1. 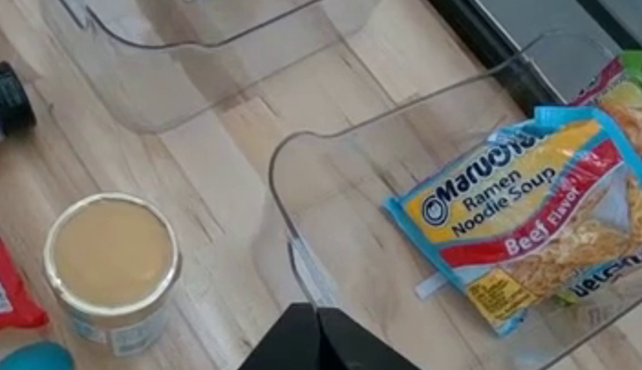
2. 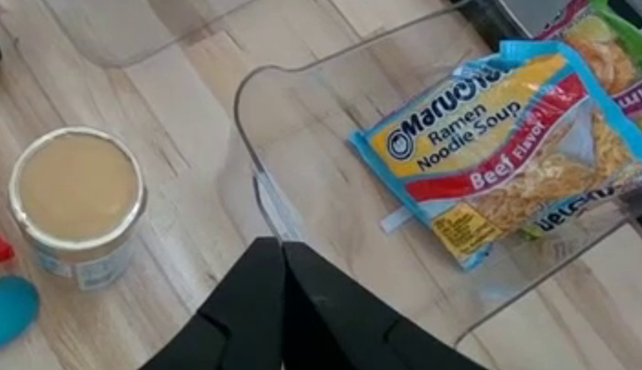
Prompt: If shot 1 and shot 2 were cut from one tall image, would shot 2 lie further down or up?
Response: Down

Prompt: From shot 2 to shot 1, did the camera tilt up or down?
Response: Up

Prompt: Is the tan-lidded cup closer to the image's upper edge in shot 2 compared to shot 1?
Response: Yes

